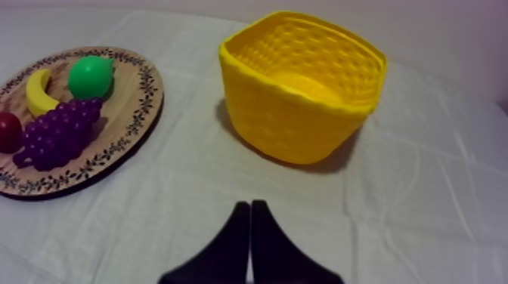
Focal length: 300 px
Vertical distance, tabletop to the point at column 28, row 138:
0.044 m.
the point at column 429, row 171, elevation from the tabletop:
0.000 m.
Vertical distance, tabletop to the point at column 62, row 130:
0.044 m.
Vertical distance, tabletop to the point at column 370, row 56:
0.089 m.
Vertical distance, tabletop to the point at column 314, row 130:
0.070 m.
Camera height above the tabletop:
0.261 m.
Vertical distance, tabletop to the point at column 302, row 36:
0.070 m.
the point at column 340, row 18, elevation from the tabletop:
0.058 m.
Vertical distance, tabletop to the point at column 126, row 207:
0.000 m.
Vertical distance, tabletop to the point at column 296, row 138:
0.051 m.
